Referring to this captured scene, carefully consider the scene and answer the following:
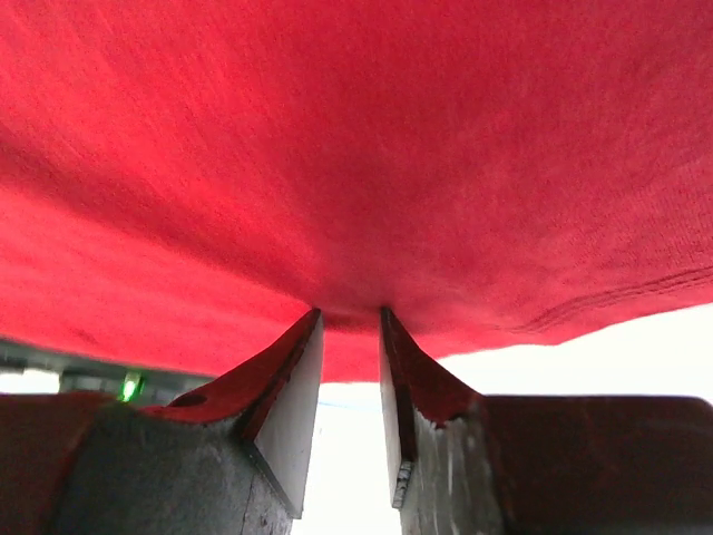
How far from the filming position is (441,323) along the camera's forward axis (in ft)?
0.50

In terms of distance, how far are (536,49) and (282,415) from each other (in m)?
0.08

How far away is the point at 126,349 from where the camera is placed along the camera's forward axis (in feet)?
0.70

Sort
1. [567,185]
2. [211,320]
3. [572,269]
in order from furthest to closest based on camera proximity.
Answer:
1. [211,320]
2. [572,269]
3. [567,185]

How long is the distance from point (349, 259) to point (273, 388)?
4.8 cm

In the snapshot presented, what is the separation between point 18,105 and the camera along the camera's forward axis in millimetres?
80

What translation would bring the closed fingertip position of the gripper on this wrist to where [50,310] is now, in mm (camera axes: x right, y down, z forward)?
(-125, 0, 30)

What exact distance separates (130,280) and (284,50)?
0.366 feet

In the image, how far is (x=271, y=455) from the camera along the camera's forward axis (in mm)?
76

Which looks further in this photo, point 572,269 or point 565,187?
point 572,269

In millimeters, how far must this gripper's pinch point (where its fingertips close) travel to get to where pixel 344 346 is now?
30

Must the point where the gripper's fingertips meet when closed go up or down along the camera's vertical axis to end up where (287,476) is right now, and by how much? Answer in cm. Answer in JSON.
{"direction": "down", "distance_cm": 2.6}

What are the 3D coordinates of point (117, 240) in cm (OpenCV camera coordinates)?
(-7.0, -0.7, 12.3)

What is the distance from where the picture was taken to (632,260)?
0.342 feet

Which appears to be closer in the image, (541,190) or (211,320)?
(541,190)

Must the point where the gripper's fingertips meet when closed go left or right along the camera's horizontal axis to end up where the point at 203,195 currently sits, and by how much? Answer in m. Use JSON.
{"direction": "left", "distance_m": 0.032}

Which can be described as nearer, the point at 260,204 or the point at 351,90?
the point at 351,90

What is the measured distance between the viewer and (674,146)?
0.08m

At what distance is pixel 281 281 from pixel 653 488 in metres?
0.12

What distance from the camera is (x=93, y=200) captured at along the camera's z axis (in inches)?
4.20

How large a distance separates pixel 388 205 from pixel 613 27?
0.05 m

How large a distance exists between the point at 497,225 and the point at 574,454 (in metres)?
0.07

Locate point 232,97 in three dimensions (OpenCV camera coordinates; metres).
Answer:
(-0.023, -0.030, 0.077)

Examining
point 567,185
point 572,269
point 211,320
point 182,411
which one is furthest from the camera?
point 211,320

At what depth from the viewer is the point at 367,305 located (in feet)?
0.48

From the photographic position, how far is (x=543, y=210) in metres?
0.10

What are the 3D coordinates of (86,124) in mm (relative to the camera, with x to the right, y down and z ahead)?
(-55, -28, 85)
